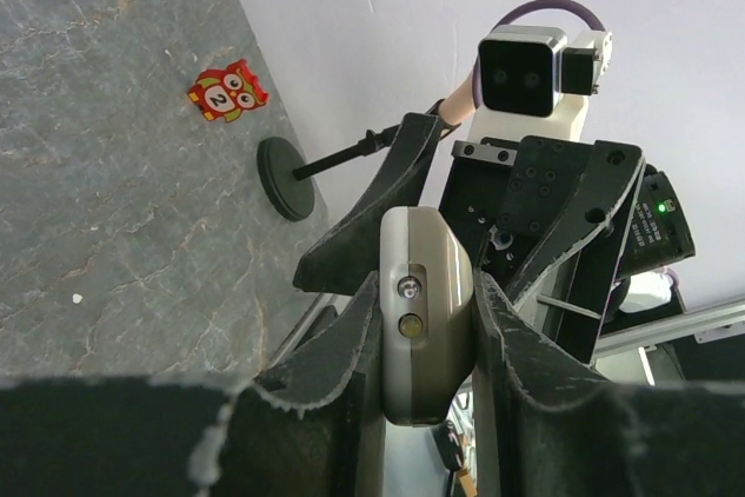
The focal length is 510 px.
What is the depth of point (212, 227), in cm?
49.7
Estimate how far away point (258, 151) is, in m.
0.632
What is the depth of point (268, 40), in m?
0.775
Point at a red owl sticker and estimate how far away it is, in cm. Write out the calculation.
Location: (225, 93)
Edges: (215, 70), (239, 116)
Span in pixels = sqrt((239 - 215)^2 + (116 - 70)^2) = 52 px
Real span ≈ 5.1 cm
Distance = focal length * real span / span in pixels = 510 * 5.1 / 52 = 50.0 cm
